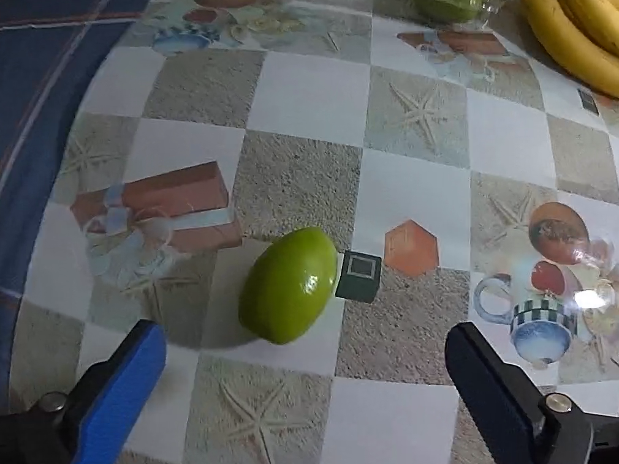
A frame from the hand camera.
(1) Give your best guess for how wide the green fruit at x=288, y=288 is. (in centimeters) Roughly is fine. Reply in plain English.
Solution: The green fruit at x=288, y=288 measures 4 centimetres across.
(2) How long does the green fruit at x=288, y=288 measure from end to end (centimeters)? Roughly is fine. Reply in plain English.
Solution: The span of the green fruit at x=288, y=288 along its longest direction is 5 centimetres.
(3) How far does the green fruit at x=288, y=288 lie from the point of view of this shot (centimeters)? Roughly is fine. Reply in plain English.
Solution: Measured from the camera, the green fruit at x=288, y=288 is 15 centimetres away.
